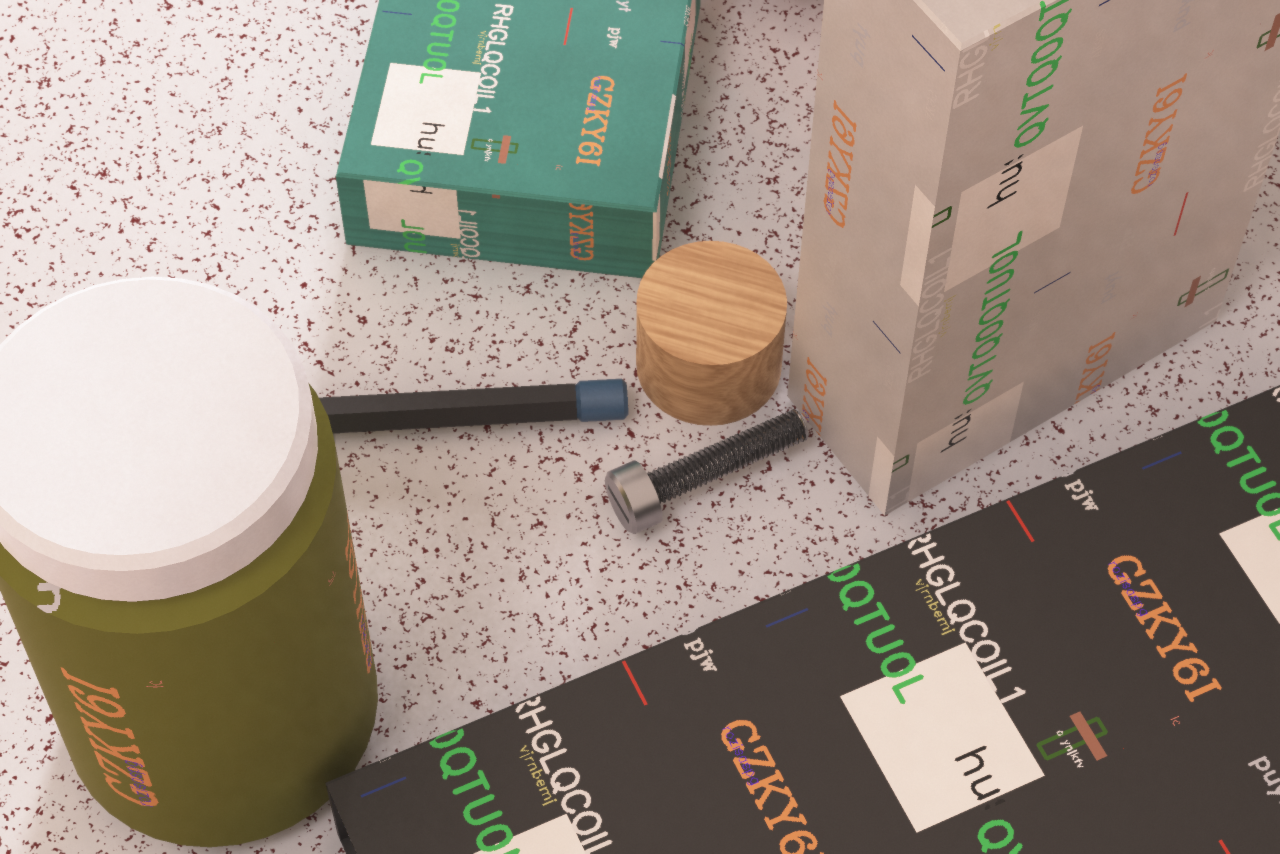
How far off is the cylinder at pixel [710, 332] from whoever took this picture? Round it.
~60 centimeters
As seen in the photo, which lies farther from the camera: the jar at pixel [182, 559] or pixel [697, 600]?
pixel [697, 600]
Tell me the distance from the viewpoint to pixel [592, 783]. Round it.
~54 centimeters
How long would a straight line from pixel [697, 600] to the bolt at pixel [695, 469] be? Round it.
~3 centimeters
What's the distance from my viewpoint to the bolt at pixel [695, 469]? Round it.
~59 centimeters
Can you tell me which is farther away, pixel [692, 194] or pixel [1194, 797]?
pixel [692, 194]
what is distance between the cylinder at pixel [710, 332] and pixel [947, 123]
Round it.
~13 centimeters
